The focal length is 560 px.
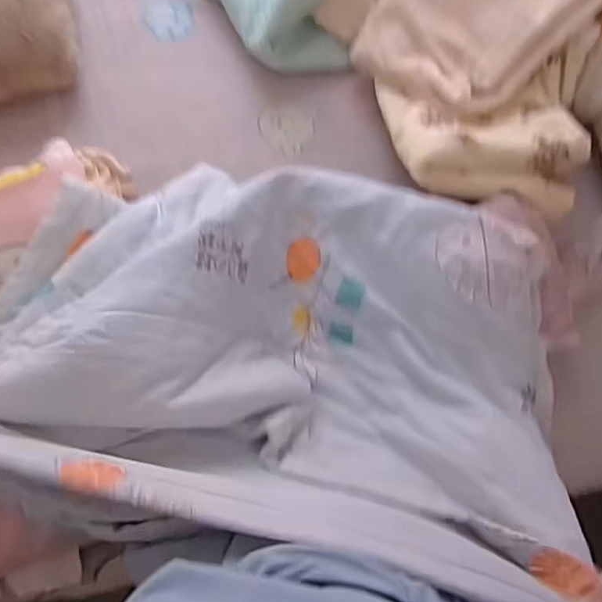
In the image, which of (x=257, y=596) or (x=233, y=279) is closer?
(x=257, y=596)

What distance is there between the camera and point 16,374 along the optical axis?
0.57 m

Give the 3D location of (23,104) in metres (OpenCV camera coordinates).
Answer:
(-0.517, -0.366, 0.989)

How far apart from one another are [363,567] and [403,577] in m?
0.04

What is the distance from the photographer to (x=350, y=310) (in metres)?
0.82

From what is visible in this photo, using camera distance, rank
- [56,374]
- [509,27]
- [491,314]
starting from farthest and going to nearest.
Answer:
[509,27], [491,314], [56,374]

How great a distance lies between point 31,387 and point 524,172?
30.03 inches

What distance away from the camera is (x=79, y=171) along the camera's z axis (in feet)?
2.81

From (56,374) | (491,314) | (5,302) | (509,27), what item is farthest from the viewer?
(509,27)

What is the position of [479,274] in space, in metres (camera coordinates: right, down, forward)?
(0.245, -0.038, 0.806)

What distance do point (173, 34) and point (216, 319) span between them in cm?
63.3

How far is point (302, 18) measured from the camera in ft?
3.32

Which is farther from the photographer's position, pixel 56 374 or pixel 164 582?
pixel 56 374

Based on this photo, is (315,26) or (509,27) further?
(315,26)

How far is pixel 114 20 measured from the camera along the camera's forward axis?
105.5 cm

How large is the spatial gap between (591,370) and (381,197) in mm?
506

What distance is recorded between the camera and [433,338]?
31.88 inches

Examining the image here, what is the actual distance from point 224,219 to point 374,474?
1.297ft

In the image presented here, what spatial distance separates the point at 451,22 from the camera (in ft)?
3.10

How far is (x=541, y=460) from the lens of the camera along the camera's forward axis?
717 mm

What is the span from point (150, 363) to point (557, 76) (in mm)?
821

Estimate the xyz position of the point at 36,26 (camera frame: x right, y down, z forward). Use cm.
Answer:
(-44.3, -46.0, 88.6)

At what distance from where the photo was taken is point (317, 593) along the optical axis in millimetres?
424
